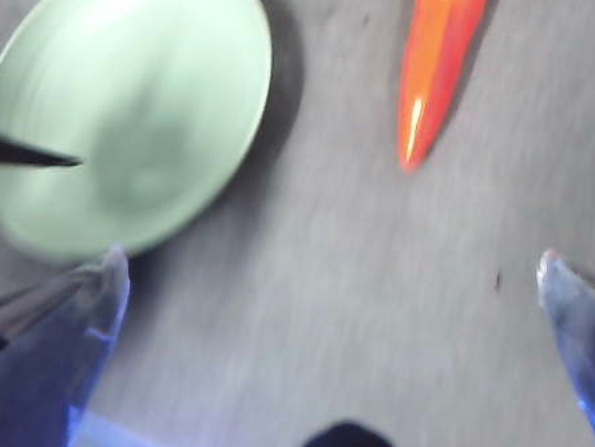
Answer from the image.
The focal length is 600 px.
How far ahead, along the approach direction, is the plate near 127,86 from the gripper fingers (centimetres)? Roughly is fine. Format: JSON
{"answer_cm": 26}
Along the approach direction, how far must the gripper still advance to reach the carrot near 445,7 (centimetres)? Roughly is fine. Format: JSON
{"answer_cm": 20}
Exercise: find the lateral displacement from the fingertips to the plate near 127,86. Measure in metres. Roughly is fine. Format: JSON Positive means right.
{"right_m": -0.14}
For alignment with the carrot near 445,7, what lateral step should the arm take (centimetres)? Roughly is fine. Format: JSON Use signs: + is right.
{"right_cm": 6}
